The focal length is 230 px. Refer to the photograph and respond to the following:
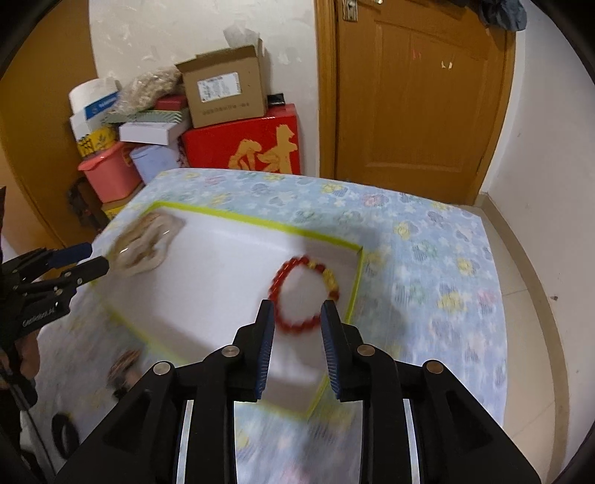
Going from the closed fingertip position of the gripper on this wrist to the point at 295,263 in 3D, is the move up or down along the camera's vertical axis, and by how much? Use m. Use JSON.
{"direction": "up", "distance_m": 0.023}

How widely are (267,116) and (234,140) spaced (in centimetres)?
13.4

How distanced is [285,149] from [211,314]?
0.66m

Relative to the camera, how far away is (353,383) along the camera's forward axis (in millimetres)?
65

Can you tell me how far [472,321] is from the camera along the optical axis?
0.17 metres

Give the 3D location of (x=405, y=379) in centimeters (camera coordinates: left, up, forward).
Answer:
(-3.8, -4.5, 6.5)

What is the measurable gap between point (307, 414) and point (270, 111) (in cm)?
80.2

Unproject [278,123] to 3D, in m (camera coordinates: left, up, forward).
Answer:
(0.056, 0.399, 0.644)

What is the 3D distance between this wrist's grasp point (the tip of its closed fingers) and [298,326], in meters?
0.06

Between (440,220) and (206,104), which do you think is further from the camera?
(206,104)

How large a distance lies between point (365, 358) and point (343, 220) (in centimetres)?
21.0

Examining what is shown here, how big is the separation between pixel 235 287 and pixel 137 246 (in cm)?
12.7

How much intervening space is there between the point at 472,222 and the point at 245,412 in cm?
35.0

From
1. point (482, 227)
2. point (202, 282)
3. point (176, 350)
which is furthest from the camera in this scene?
point (482, 227)

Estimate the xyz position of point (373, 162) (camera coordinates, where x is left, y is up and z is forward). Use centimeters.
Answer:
(-32.4, 37.0, 87.7)

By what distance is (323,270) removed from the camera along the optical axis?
21.3 cm

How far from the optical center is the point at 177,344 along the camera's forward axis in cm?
17.6

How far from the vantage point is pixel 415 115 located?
69.7 centimetres

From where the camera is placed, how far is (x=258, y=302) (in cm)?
20.1

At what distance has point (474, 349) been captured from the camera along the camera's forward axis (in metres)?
0.15

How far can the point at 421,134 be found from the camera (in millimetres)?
760

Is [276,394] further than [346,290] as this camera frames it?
No

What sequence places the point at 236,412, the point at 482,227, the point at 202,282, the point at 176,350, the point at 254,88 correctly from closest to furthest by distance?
1. the point at 236,412
2. the point at 176,350
3. the point at 202,282
4. the point at 482,227
5. the point at 254,88

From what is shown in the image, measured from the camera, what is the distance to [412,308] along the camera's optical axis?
0.19m

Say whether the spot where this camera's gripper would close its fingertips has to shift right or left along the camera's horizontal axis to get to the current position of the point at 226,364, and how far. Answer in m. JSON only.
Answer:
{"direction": "left", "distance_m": 0.025}

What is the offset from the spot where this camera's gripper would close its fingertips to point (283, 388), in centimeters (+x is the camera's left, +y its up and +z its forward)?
(1.1, -6.8, 2.1)
